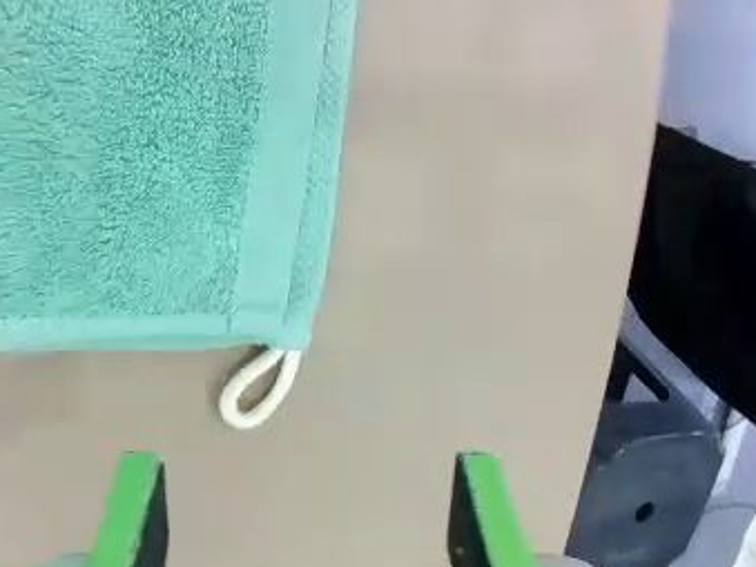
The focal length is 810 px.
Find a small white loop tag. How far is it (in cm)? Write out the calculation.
Position in the image: (239, 418)
Opposite edges: (228, 424), (289, 351)
Size in the image = sqrt((289 - 228)^2 + (424 - 351)^2) = 95 px
True size: about 3.0 cm
Distance = focal length * true size / size in the image = 810 * 3.0 / 95 = 25.6 cm
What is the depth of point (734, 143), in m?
1.391
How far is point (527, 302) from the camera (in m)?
0.274
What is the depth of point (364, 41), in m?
0.223
